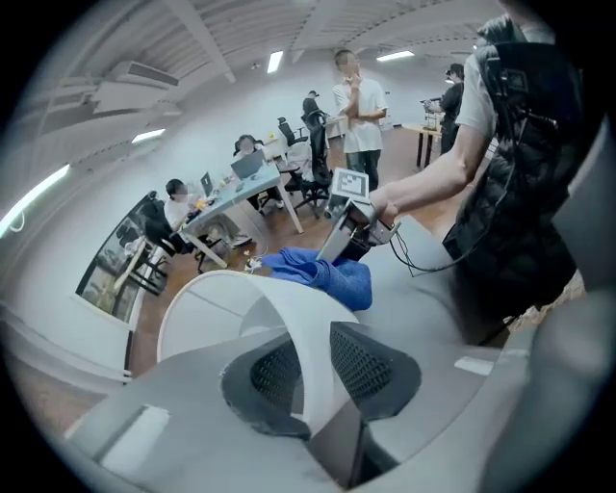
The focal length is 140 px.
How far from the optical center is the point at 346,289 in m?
0.224

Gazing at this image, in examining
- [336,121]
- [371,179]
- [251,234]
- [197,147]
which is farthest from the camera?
[336,121]

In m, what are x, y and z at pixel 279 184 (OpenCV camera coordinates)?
(-0.302, -0.585, 1.262)

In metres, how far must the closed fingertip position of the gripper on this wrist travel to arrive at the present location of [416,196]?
0.281

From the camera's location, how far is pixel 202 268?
1.875 m

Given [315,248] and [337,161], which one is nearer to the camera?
[315,248]

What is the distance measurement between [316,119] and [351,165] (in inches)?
22.45

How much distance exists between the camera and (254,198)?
206.8 centimetres

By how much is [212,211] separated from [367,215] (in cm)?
144.0

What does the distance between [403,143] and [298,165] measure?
9.948 feet

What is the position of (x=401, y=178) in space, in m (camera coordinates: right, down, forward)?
(1.378, -1.069, 1.918)

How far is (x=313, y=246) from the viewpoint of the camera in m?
1.573

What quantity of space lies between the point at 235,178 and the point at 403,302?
1.924m

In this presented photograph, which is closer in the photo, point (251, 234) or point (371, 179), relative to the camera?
point (371, 179)

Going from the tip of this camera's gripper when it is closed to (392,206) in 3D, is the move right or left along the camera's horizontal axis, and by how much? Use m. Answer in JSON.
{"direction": "right", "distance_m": 0.147}

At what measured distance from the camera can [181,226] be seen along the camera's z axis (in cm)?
122.2

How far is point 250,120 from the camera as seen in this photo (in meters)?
2.933

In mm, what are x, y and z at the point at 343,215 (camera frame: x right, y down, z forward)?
(53, -56, 246)

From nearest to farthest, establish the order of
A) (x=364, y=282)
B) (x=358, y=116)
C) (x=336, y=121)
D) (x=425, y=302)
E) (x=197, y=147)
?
(x=364, y=282) → (x=425, y=302) → (x=358, y=116) → (x=197, y=147) → (x=336, y=121)

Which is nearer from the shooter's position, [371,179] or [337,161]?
[371,179]

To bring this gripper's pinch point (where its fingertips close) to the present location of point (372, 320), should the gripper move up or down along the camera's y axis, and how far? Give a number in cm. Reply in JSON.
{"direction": "down", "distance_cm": 15.1}

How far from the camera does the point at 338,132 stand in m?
3.916

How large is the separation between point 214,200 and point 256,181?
495 mm

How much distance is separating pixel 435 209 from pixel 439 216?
12.1 centimetres

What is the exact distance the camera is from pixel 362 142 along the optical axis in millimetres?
1044

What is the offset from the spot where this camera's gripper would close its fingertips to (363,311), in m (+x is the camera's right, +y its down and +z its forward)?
(0.139, 0.132, 0.280)

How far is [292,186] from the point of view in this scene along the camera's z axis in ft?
5.340
